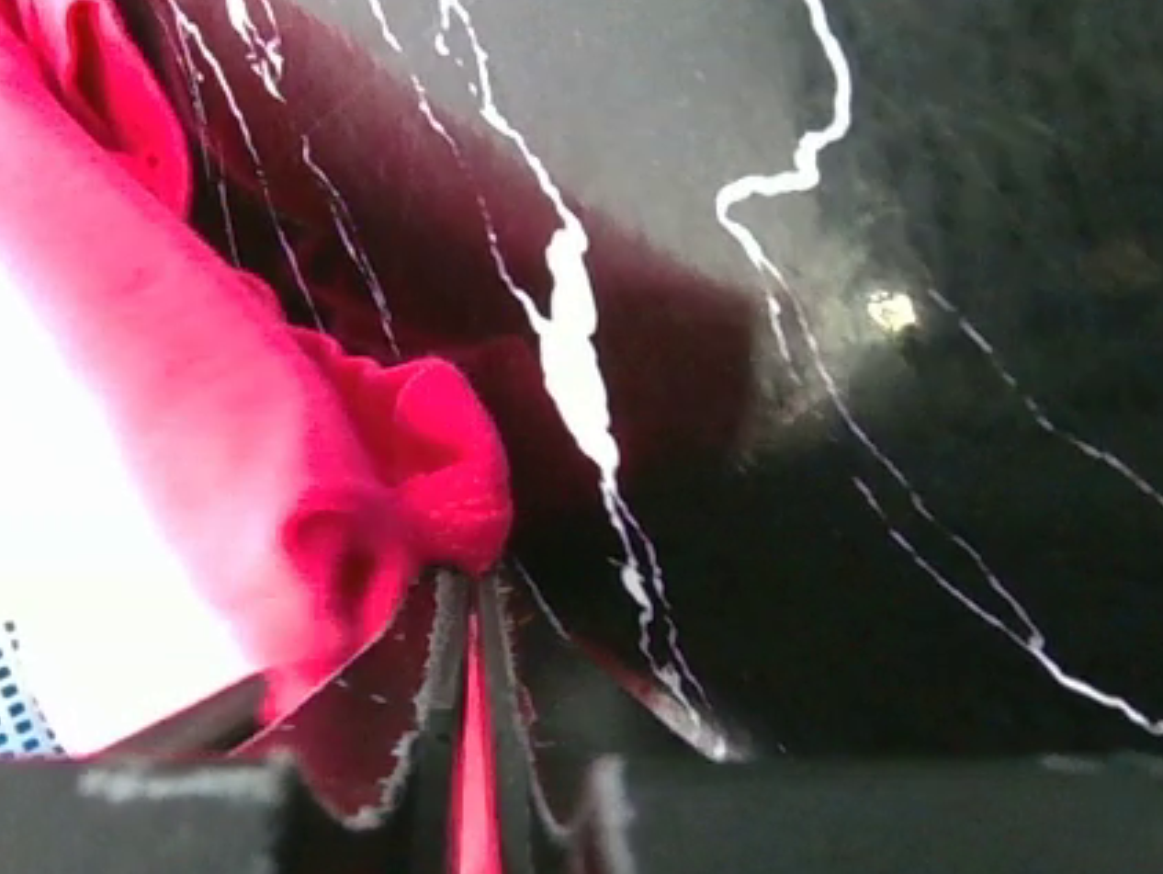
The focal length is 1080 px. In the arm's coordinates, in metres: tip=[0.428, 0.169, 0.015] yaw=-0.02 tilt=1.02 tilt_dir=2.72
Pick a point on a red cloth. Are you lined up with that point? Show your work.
Red cloth: pixel (304, 475)
Where the gripper would land if lowered vertically: (472, 574)
Error right in the picture ≈ -0.002 m
Error up in the picture ≈ 0.023 m
Picture right, in the arm's axes = (cos(yaw), sin(yaw)) = (cos(-0.02), sin(-0.02)) = (1.000, -0.020)
Picture up, in the arm's axes = (-sin(yaw), cos(yaw)) = (0.020, 1.000)
Move = error right · picture right + error up · picture up = -0.002 · (1.000, -0.020) + 0.023 · (0.020, 1.000) = (-0.002, 0.023) m
Goal = tip + move = (0.428, 0.169) + (-0.002, 0.023) = (0.426, 0.192) m
Length of the move = √((-0.002)² + 0.023²) = 0.023 m
Lined up (within 0.02 m)? 0.023 ≥ 0.02, so no
